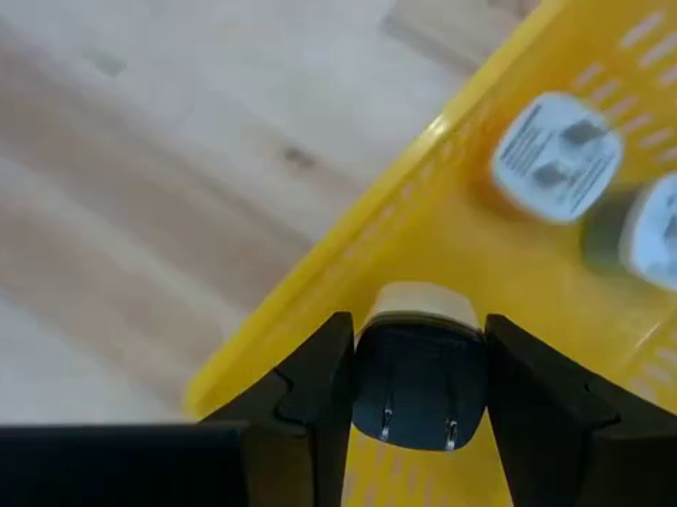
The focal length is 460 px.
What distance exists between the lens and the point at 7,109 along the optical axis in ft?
0.58

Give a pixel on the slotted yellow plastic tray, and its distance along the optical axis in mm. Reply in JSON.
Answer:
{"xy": [346, 282], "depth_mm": 161}

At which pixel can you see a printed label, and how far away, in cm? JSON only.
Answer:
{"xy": [554, 157], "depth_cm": 11.5}

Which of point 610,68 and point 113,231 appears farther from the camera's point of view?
point 113,231

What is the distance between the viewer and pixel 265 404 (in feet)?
0.21

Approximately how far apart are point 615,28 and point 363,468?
0.520ft

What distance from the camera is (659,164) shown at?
0.456ft

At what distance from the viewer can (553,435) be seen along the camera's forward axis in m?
0.07

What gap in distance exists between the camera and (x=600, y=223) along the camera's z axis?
137mm

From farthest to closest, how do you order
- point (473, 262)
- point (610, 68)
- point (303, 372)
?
point (473, 262) → point (610, 68) → point (303, 372)

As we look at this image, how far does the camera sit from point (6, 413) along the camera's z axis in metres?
0.18

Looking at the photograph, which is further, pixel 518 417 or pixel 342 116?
pixel 342 116

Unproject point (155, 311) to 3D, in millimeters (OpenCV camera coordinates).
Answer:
(-66, 21, 173)

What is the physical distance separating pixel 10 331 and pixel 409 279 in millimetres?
150

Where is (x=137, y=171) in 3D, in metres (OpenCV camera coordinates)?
(-0.072, -0.029, 0.170)

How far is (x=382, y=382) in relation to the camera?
94 millimetres

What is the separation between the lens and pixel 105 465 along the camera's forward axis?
3.7 centimetres

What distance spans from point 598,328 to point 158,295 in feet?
0.51

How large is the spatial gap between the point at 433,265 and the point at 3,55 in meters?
0.17
